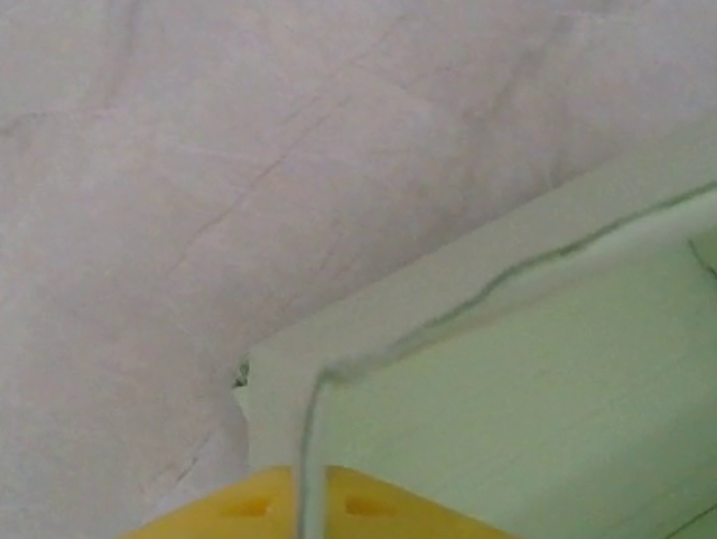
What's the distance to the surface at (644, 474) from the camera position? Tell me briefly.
24.2 cm.

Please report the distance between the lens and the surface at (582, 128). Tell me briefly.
25.5 cm, roughly.

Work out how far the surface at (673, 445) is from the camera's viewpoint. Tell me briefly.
Maybe 24.5 cm.

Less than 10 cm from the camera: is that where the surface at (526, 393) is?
no

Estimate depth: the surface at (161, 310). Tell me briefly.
It's roughly 20.7 cm from the lens.

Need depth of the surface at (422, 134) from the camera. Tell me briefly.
Estimated at 23.5 cm.

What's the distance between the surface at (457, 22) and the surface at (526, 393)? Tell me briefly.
Estimated: 11.7 cm.

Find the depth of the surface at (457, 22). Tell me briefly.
The camera is 24.1 cm from the surface at (457, 22).

